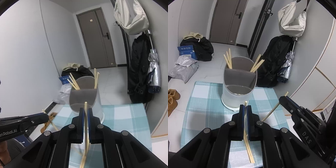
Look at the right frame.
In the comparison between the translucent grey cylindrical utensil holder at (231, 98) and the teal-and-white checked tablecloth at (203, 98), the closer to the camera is the translucent grey cylindrical utensil holder.
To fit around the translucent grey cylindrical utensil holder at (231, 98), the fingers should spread 4 inches.
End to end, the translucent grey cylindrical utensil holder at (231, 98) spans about 8 inches.
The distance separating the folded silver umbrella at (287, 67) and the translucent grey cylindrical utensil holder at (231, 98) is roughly 16 inches.
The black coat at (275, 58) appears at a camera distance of 18 inches.
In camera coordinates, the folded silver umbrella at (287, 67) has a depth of 17 inches.
